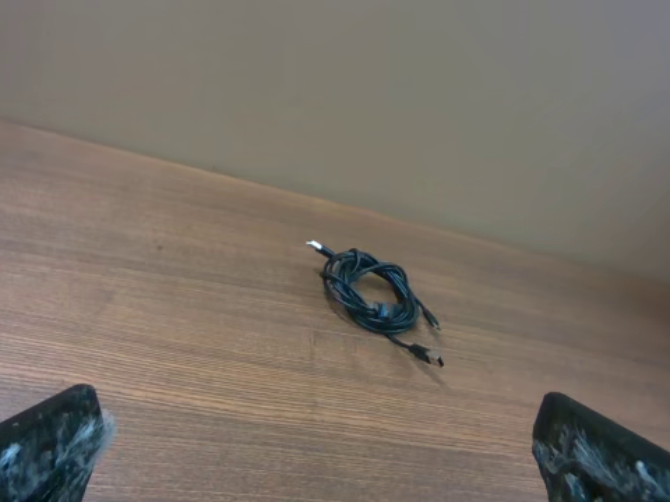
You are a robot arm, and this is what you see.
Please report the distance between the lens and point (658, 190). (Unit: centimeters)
69cm
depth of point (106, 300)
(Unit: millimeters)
340mm
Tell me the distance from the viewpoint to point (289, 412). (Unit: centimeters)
31cm
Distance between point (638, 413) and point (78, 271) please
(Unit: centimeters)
52cm
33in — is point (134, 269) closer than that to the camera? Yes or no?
yes
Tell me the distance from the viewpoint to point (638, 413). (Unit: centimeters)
43cm
